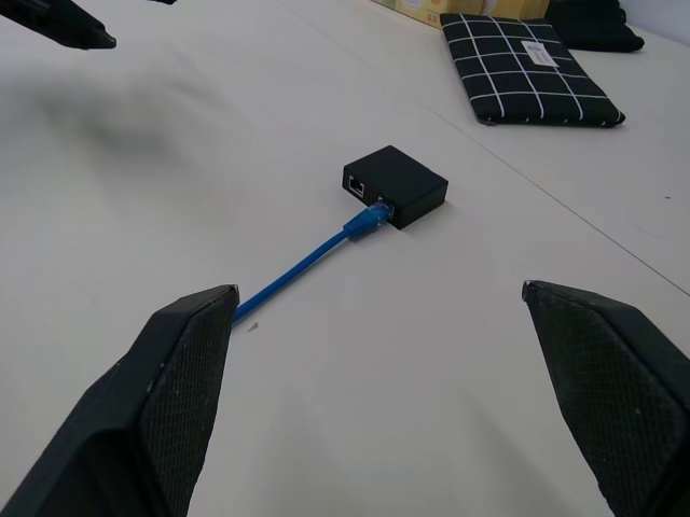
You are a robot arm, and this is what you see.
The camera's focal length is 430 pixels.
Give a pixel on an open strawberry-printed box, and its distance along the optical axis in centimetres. not in view
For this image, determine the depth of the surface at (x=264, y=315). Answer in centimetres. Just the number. 21.3
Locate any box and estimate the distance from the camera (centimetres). (x=396, y=186), 26.2cm
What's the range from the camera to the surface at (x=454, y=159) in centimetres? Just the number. 31.8
